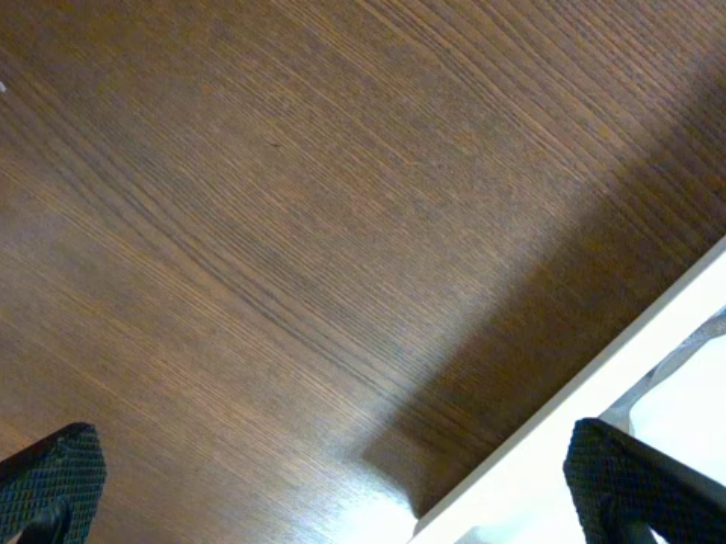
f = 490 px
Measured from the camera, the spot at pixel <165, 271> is 0.28 m away.
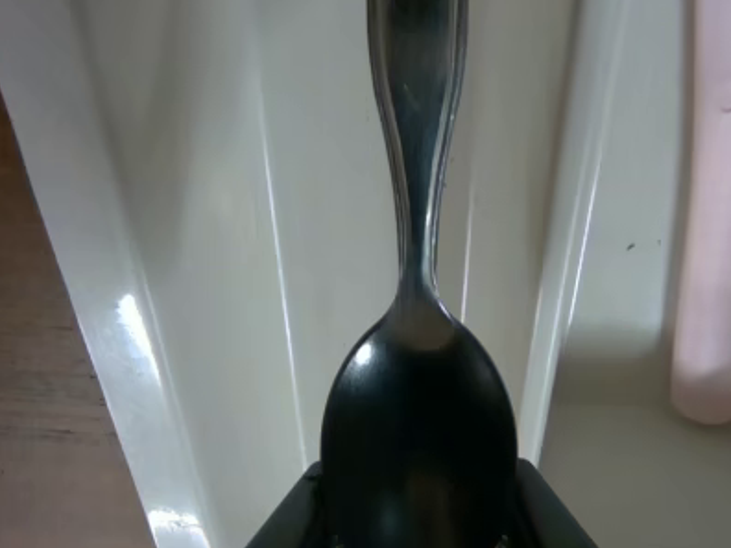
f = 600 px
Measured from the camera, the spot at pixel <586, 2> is 0.12 m away.
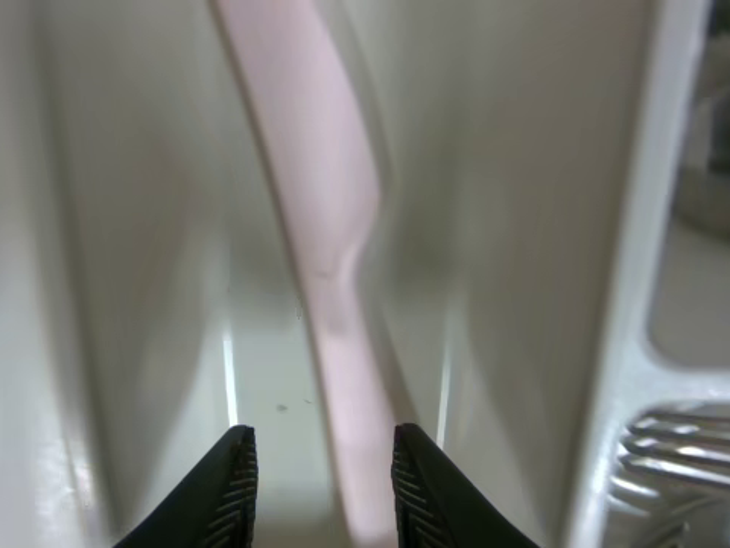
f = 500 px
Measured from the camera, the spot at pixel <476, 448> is 0.13 m away.
